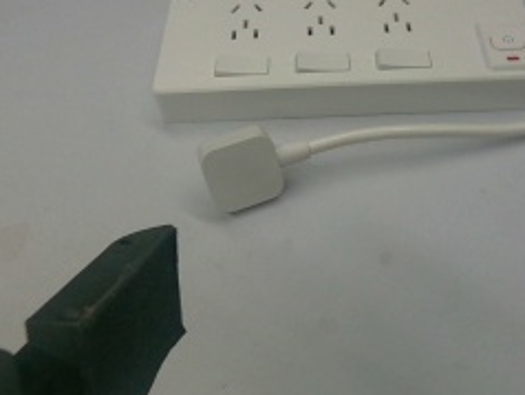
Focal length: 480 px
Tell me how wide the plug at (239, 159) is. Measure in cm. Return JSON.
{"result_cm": 3.5}
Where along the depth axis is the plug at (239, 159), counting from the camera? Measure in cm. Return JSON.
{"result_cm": 22.4}
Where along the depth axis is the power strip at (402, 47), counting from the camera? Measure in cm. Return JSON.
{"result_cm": 26.4}
